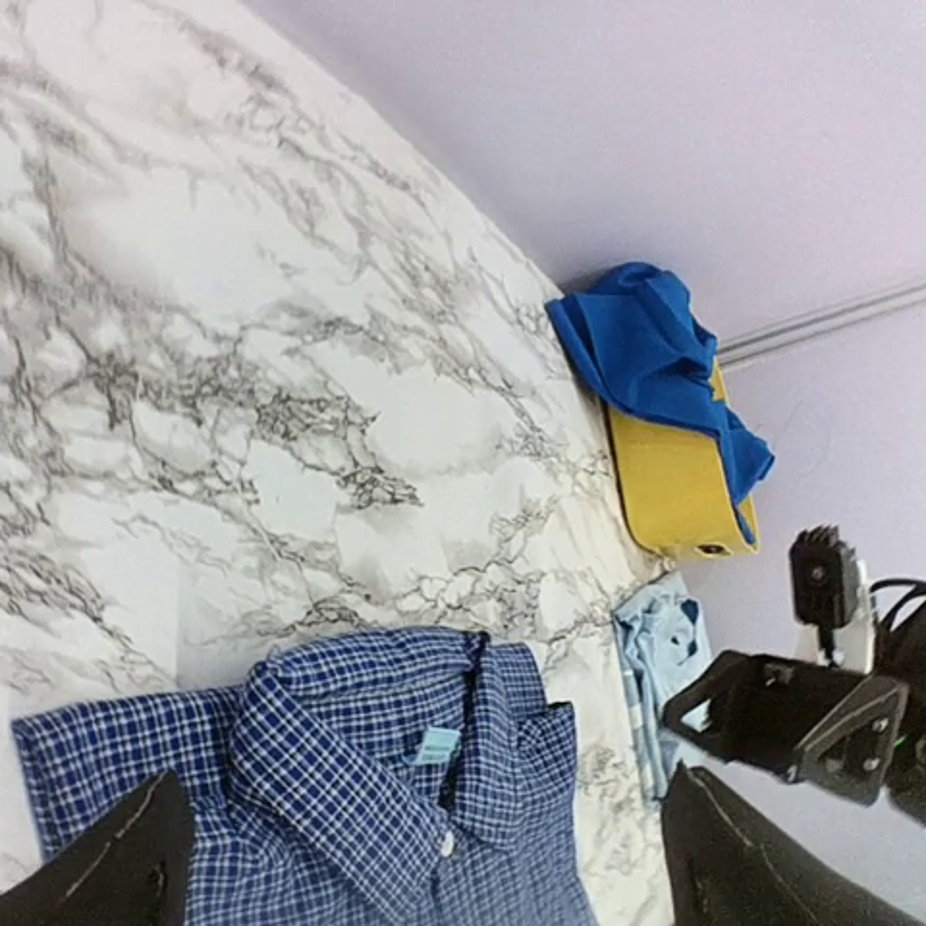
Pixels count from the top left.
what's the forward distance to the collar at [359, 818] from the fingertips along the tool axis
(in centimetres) About 7.8 cm
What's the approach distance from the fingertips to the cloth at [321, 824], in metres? About 0.069 m
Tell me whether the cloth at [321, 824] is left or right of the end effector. Left
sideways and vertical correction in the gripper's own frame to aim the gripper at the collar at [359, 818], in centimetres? Left 2.3 cm; down 11.2 cm
